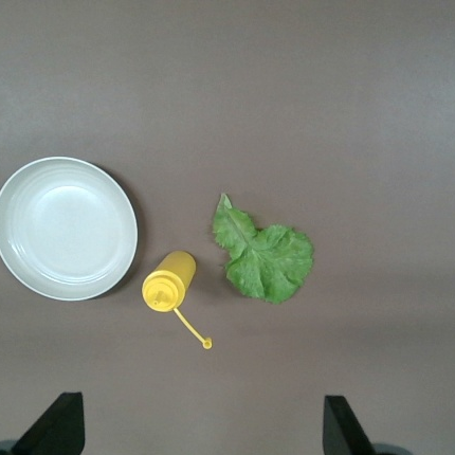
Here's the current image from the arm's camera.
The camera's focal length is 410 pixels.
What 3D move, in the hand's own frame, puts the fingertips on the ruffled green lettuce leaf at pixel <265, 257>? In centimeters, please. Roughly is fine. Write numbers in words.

six centimetres to the right, then one centimetre up, then forty-one centimetres forward

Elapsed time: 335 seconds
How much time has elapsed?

335 seconds

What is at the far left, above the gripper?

A white round plate

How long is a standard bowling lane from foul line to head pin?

It is 60 feet, or about 18.3 metres, long.

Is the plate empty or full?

Empty

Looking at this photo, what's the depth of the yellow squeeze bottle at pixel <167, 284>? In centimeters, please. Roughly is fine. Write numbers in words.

forty-four centimetres

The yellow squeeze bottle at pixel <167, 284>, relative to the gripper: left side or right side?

left

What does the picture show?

A white plate, a yellow squeeze bottle and a green leaf lie on a plain grey-brown surface, with two dark gripper fingers at the bottom edge.

